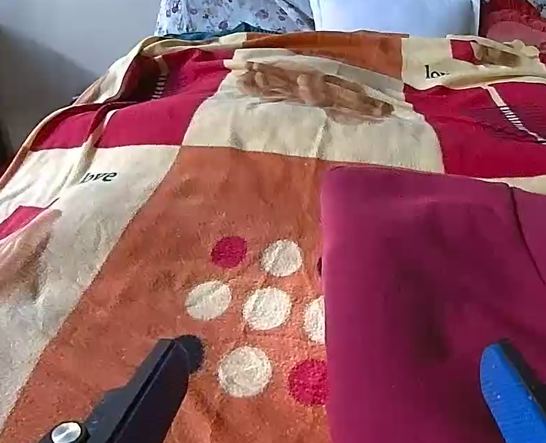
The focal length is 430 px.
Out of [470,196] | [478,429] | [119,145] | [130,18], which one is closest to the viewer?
[478,429]

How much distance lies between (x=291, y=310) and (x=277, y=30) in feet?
2.755

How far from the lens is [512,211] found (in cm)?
23.3

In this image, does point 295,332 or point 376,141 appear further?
point 376,141

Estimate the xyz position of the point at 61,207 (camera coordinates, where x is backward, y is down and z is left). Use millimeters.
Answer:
(-348, -13, 191)

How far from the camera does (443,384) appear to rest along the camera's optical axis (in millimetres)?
167

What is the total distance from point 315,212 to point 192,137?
0.156m

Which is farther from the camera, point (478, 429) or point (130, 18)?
point (130, 18)

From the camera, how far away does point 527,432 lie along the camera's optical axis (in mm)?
73

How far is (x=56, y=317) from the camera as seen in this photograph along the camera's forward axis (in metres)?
0.265

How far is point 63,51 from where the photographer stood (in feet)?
4.496

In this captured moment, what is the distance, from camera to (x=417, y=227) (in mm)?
240

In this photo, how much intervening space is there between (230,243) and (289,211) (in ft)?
0.197

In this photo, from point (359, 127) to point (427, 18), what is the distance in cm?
60.4

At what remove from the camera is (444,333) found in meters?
0.189

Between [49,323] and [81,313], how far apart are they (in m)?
0.025

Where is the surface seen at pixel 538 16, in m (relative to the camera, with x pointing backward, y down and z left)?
(-0.861, -0.552, -0.676)

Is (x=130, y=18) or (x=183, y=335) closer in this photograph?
(x=183, y=335)

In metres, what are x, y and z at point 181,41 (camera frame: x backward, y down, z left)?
(-0.626, -0.285, 0.154)

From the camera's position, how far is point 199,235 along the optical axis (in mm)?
335

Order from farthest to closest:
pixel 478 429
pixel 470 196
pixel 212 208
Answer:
1. pixel 212 208
2. pixel 470 196
3. pixel 478 429

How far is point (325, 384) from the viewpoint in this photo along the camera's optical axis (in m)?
0.229

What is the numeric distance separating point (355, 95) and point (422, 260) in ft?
1.032
